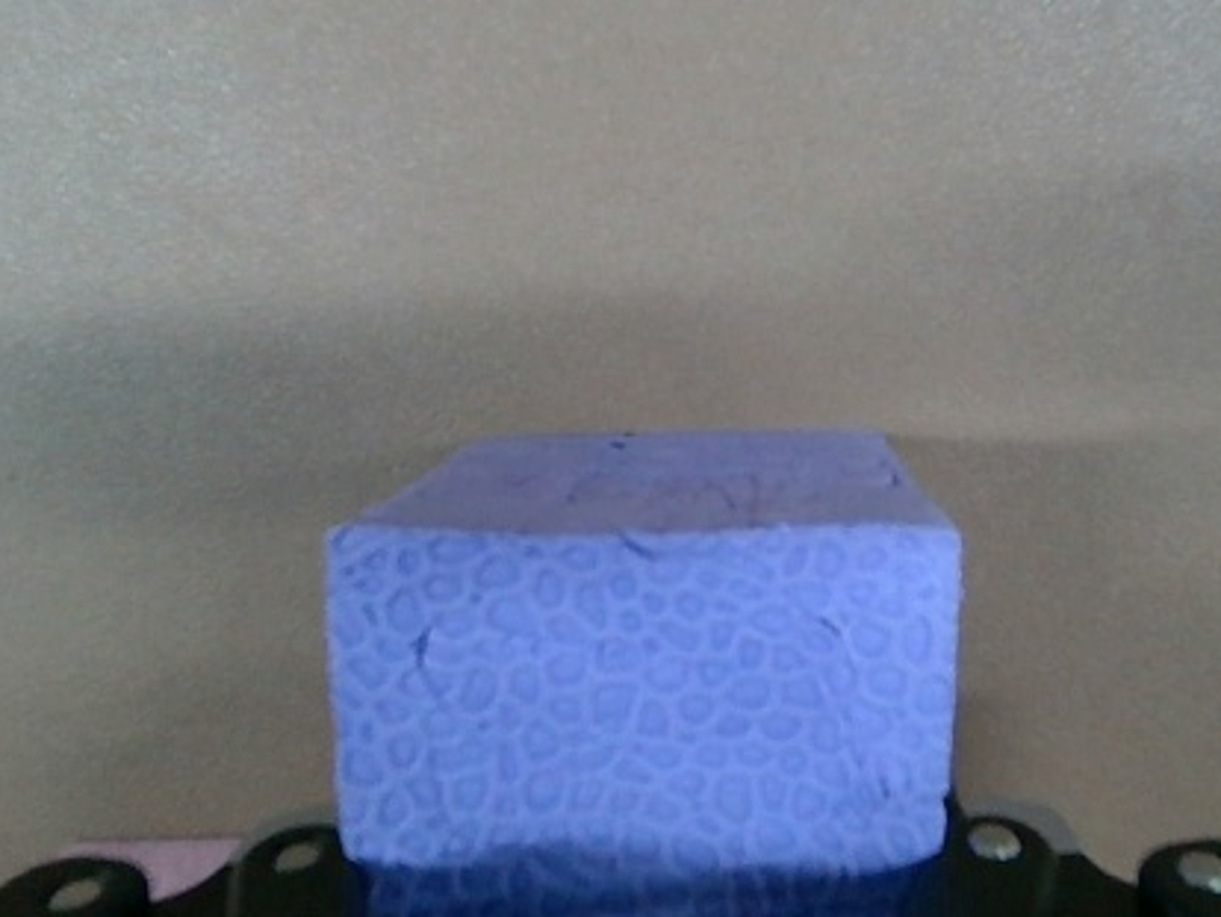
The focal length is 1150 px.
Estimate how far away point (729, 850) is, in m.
0.11
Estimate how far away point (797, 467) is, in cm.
13.9
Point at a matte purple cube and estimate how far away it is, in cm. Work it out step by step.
Position in the image: (656, 656)
Edges: (331, 659), (954, 659)
Apparent size = 954 - 331 = 623 px
Physical size ≈ 5.8 cm
Distance = focal length * physical size / apparent size = 1150 * 5.8 / 623 = 10.7 cm
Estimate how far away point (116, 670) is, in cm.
17.5
